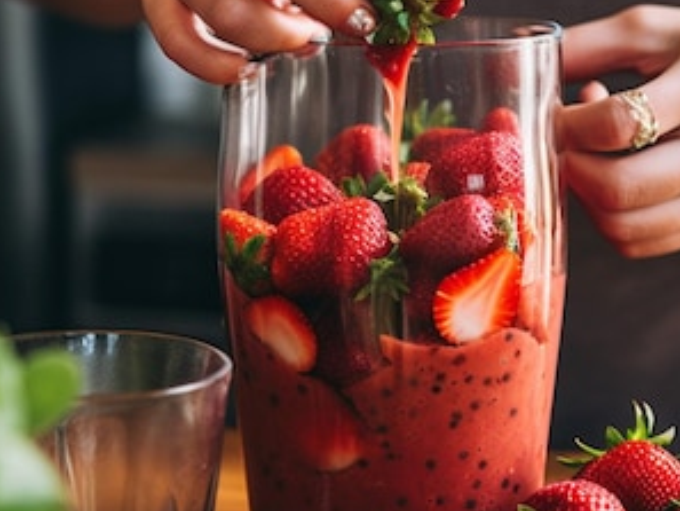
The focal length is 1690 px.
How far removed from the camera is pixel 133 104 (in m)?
2.34

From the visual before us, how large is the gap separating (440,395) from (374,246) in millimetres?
78

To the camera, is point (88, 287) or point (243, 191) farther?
point (88, 287)

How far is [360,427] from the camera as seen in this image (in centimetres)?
74

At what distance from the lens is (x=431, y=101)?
2.54 ft

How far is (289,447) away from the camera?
756mm

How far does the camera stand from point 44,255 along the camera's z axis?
217cm

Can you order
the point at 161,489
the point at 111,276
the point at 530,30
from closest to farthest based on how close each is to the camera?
the point at 161,489
the point at 530,30
the point at 111,276

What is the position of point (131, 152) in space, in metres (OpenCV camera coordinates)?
(-0.25, -0.13, 2.06)

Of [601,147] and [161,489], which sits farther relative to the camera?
[601,147]

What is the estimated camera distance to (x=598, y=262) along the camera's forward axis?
122cm

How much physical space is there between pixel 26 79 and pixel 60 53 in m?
0.08

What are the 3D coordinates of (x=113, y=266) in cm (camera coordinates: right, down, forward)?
(-28, 1, 208)

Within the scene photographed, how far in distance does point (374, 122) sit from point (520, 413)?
15cm

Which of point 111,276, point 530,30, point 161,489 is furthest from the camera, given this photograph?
point 111,276

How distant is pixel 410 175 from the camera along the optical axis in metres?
0.74

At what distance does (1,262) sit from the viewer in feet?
7.02

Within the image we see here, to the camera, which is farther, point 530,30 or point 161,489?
point 530,30

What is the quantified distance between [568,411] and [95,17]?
1.54ft

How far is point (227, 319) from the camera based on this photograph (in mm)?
781

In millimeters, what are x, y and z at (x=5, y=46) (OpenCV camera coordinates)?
(-418, -261, 2117)

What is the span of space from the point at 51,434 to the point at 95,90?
1633 mm

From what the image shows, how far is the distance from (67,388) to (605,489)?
36 centimetres
